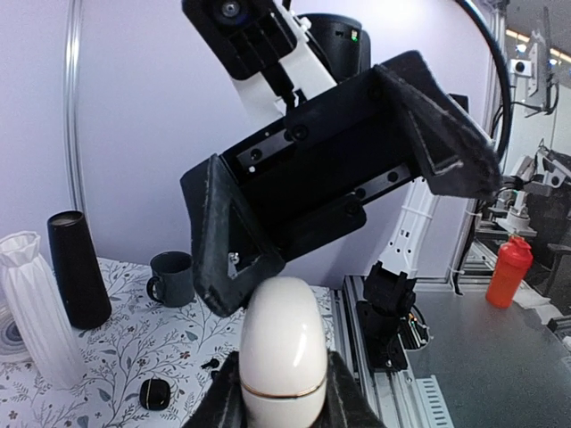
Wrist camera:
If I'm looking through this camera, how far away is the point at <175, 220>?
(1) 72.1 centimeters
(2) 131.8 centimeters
1
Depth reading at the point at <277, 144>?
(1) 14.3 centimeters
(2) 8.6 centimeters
1
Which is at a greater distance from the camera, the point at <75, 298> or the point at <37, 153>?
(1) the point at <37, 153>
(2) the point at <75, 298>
1
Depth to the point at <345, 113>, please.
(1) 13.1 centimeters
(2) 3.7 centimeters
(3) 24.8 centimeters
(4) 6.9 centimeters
1
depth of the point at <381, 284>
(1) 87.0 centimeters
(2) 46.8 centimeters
2
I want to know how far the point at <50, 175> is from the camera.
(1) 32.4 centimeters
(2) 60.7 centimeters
2
